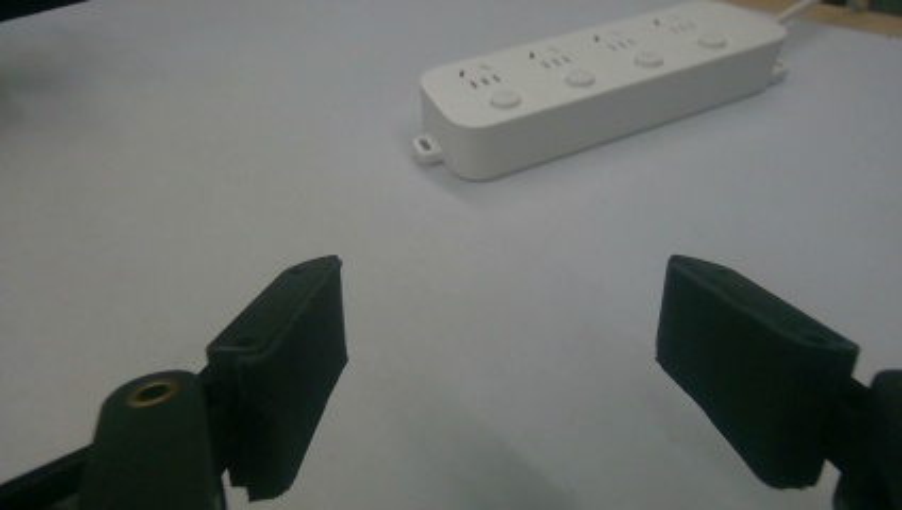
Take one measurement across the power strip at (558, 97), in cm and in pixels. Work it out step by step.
True size ≈ 20.1 cm
Endpoints: (421, 134), (783, 39)
Size in pixels = √((783 − 421)² + (134 − 39)²) = 374 px
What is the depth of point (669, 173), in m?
0.226
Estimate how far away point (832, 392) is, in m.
0.065
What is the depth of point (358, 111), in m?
0.285
